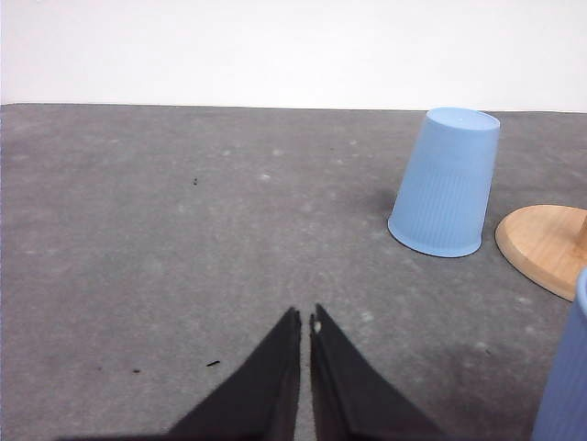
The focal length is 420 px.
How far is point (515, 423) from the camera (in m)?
0.23
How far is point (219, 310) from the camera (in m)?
0.29
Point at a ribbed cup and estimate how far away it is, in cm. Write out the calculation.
Location: (437, 218)
Opposite edges: (431, 253), (455, 107)
Apparent span = sqrt((455 - 431)^2 + (253 - 107)^2) = 148 px
Physical span ≈ 12.5 cm
Distance = focal length * physical span / apparent span = 420 * 12.5 / 148 = 35.5 cm
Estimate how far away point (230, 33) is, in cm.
64.3
